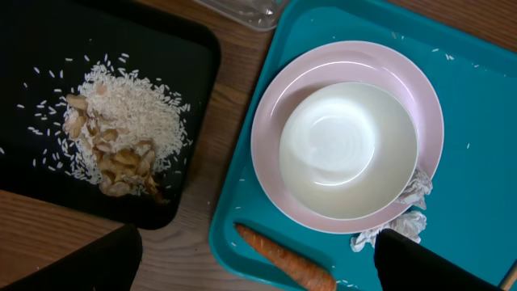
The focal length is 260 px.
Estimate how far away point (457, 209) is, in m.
0.29
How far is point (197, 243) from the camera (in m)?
0.29
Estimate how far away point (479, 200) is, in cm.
28.6
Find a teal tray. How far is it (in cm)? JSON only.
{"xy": [469, 234], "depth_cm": 29.3}
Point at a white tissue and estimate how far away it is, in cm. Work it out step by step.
Pixel: (418, 188)
Edge pixels: (411, 204), (421, 171)
Apparent size = sqrt((421 - 411)^2 + (204 - 171)^2) = 34 px
Physical size ≈ 3.3 cm
Distance from the camera = focal length * physical size / apparent size = 260 * 3.3 / 34 = 25.2 cm
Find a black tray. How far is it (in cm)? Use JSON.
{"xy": [52, 29], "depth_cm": 24.2}
